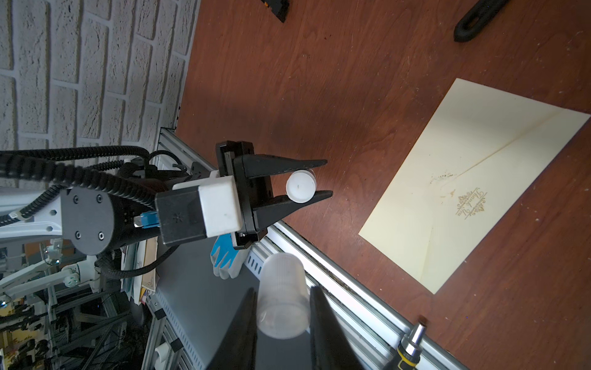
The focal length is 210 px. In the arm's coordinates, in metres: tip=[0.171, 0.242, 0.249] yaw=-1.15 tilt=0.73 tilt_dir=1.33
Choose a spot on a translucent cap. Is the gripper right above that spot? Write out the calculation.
Translucent cap: pixel (281, 307)
Where the gripper would land: (280, 298)
Offset right in the picture: about 0.006 m
Offset up in the picture: about 0.003 m
Picture right, in the arm's axes = (cos(yaw), sin(yaw)) = (cos(-1.15), sin(-1.15)) = (0.408, -0.913)
Picture up, in the arm's axes = (-sin(yaw), cos(yaw)) = (0.913, 0.408)
Move = offset right * picture right + offset up * picture up = 0.006 * (0.408, -0.913) + 0.003 * (0.913, 0.408) = (0.005, -0.004) m
Goal = tip + move = (0.171, 0.242) + (0.005, -0.004) = (0.176, 0.238) m
Distance to move = sqrt(0.005^2 + (-0.004)^2) = 0.006 m
Lined up (within 0.02 m)? 0.006 < 0.02, so yes
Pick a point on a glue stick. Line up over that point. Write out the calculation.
Glue stick: pixel (300, 186)
Where the gripper would land: (280, 298)
Offset right in the picture: about -0.038 m, after correcting for the viewing angle (in raw pixels, the point is right of the landing spot)
Offset up in the picture: about 0.041 m
Picture right, in the arm's axes = (cos(yaw), sin(yaw)) = (cos(-1.15), sin(-1.15)) = (0.408, -0.913)
Picture up, in the arm's axes = (-sin(yaw), cos(yaw)) = (0.913, 0.408)
Move = offset right * picture right + offset up * picture up = -0.038 * (0.408, -0.913) + 0.041 * (0.913, 0.408) = (0.022, 0.051) m
Goal = tip + move = (0.171, 0.242) + (0.022, 0.051) = (0.193, 0.293) m
Distance to move = sqrt(0.022^2 + 0.051^2) = 0.056 m
Lined up before moving (within 0.02 m)? 0.056 >= 0.02, so no
